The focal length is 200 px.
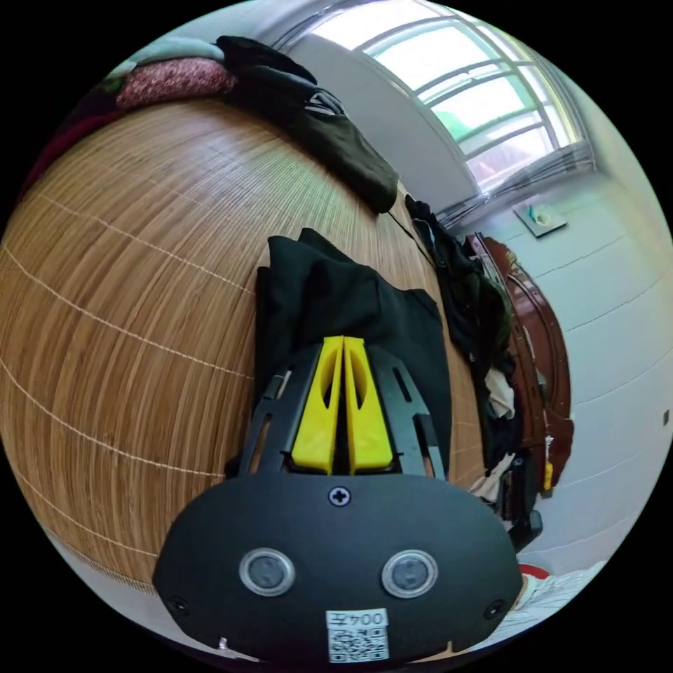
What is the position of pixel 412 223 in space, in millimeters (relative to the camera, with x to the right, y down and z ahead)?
(272, -446, 631)

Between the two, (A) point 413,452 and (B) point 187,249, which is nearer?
(A) point 413,452

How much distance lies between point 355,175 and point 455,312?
47.8 centimetres

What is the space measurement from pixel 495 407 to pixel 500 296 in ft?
1.376

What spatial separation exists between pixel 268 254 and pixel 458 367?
529 millimetres

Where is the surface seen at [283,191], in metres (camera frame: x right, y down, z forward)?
(-0.072, -0.196, 0.205)

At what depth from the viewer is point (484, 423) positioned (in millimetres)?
516

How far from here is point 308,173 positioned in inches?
10.26

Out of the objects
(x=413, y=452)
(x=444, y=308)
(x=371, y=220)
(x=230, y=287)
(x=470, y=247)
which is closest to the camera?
(x=413, y=452)

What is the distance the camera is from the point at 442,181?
138.2 centimetres

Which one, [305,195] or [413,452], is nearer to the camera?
[413,452]

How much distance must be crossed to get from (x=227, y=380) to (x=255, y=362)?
0.023 metres

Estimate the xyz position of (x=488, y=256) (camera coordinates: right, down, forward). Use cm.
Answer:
(132.4, -77.7, 136.3)

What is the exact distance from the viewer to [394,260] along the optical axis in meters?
0.368

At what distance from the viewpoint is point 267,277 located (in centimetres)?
14.3

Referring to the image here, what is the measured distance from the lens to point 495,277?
1264mm

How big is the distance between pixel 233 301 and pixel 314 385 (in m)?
0.091

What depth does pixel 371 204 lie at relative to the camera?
0.373 m

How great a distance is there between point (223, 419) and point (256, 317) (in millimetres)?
75

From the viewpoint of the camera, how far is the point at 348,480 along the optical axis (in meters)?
0.050

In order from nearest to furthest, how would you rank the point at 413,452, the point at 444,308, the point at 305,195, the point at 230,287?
the point at 413,452 < the point at 230,287 < the point at 305,195 < the point at 444,308

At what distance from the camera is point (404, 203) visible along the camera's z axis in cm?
71.2

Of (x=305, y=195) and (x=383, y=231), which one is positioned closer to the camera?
(x=305, y=195)
